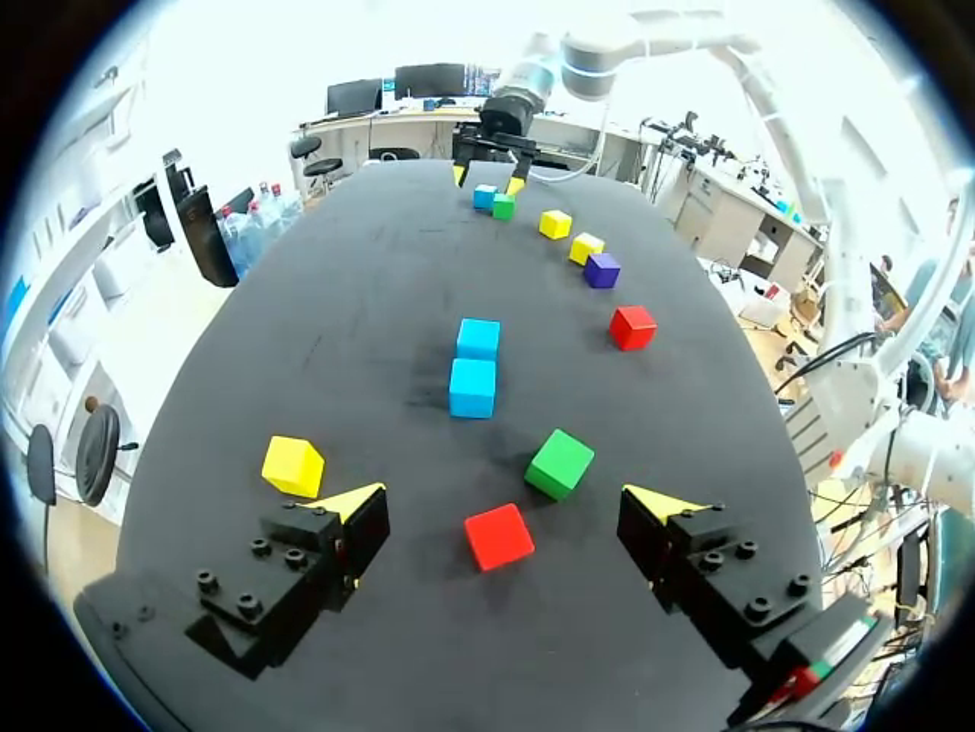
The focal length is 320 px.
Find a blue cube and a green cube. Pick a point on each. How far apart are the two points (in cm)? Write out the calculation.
Blue cube: pixel (473, 377), depth ≈ 21.7 cm
Green cube: pixel (564, 458), depth ≈ 18.6 cm
Offset across the image ≈ 7.5 cm
Depth offset = 21.7 - 18.6 = 3.1 cm
Straight-line distance = sqrt(offset across the image^2 + depth offset^2) = sqrt(7.5^2 + 3.1^2) = 8.1 cm
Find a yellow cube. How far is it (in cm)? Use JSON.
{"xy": [293, 468], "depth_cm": 16.0}
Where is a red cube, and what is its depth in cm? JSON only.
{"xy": [498, 537], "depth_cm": 15.3}
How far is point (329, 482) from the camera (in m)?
0.187
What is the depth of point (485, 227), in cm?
41.7
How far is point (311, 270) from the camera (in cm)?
33.0
